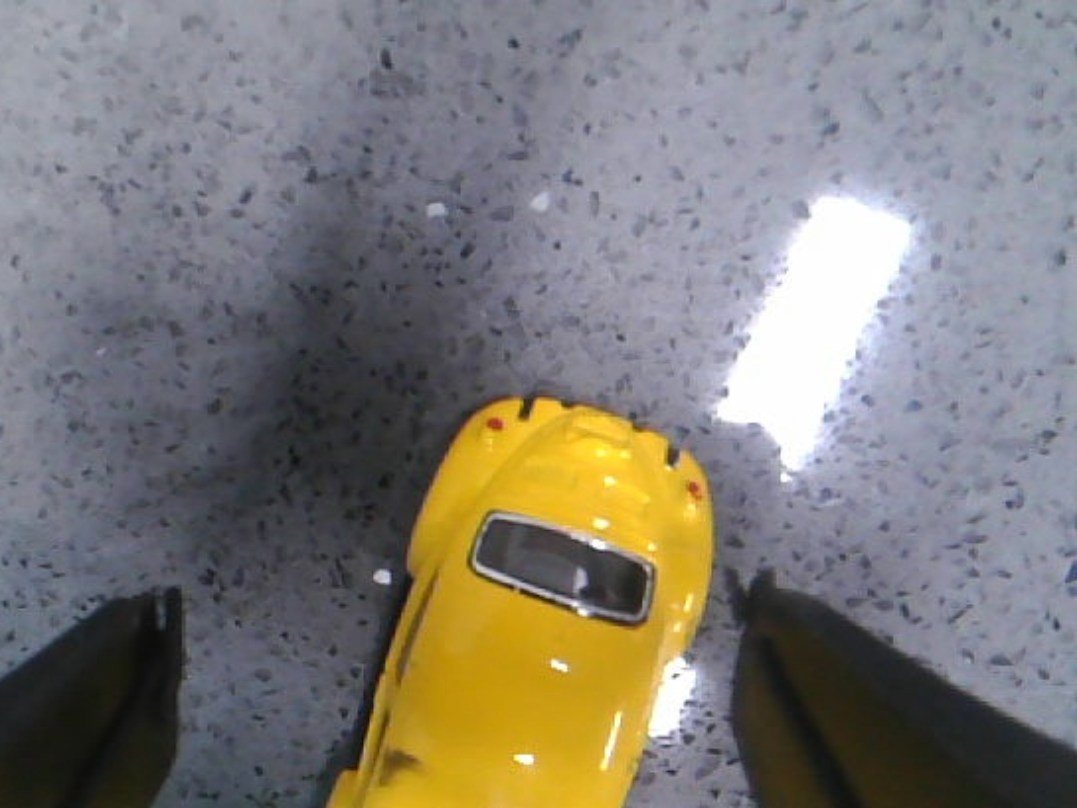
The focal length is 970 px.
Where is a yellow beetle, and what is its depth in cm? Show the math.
Position in the image: (560, 548)
Edge pixels: (387, 657), (643, 739)
Size in pixels = sqrt((643 - 387)^2 + (739 - 657)^2) = 269 px
Actual size: about 4.0 cm
Depth = focal length * actual size / size in pixels = 970 * 4.0 / 269 = 14.4 cm
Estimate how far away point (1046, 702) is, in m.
0.164
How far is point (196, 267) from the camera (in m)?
0.177
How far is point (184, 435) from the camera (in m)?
0.181
